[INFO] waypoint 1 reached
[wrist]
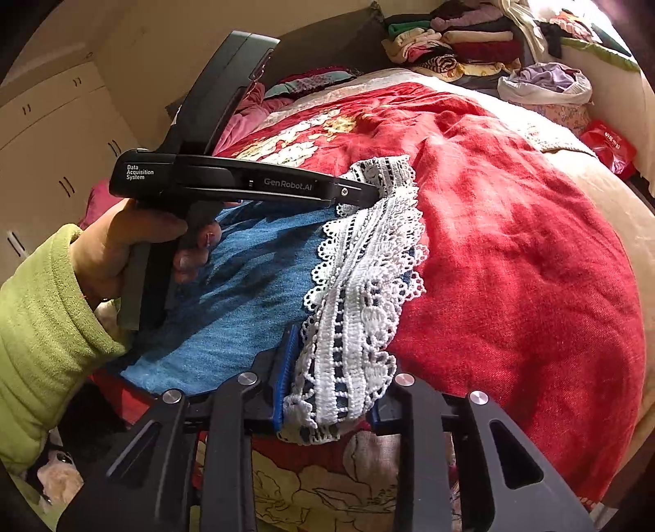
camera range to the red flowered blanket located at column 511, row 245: 114 mm
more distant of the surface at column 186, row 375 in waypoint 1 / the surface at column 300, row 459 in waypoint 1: the surface at column 186, row 375 in waypoint 1
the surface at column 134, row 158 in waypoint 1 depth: 88 mm
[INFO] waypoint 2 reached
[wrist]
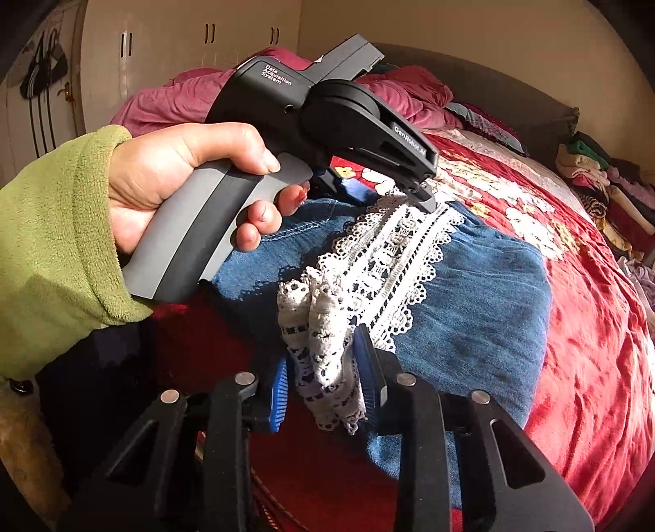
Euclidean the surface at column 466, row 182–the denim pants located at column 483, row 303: 258 mm
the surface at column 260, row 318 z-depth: 136 mm
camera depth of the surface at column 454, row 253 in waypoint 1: 122 mm
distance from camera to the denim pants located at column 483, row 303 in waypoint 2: 146 mm
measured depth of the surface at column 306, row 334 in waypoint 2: 112 mm
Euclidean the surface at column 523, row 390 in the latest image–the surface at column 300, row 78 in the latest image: 210 mm
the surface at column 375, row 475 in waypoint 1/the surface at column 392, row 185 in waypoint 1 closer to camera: the surface at column 375, row 475 in waypoint 1
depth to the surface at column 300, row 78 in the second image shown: 96 mm
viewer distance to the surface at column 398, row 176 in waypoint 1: 162 mm
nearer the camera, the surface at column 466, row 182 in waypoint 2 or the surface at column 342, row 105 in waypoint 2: the surface at column 342, row 105 in waypoint 2
